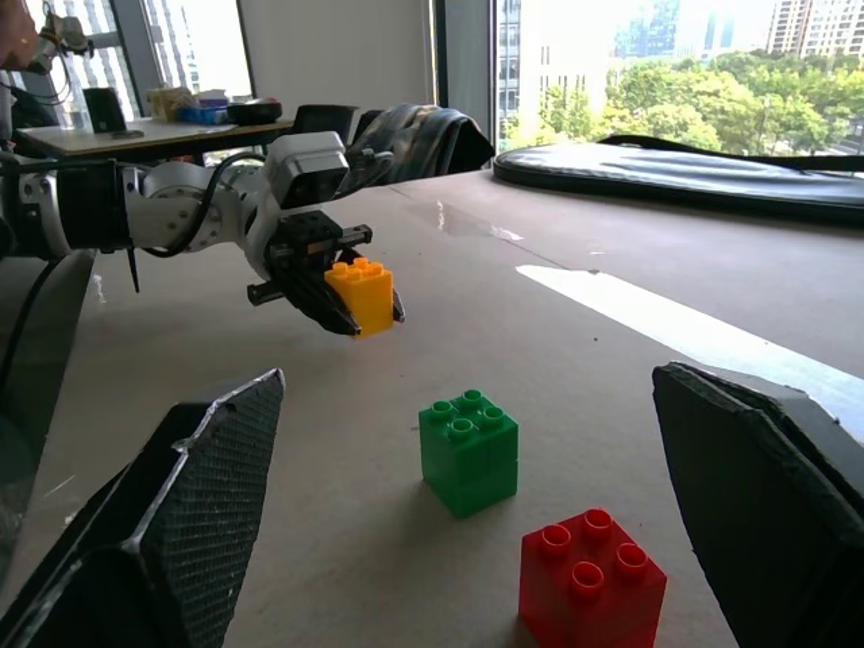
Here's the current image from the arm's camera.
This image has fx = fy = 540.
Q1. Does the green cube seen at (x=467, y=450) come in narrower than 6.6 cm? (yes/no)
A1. yes

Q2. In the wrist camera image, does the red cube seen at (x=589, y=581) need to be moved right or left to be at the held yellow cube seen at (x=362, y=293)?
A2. left

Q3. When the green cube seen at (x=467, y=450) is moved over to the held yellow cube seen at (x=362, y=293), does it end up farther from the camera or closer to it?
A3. farther

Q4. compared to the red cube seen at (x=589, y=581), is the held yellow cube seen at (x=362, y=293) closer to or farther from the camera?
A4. farther

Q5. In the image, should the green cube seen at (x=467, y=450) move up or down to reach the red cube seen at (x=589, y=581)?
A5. down

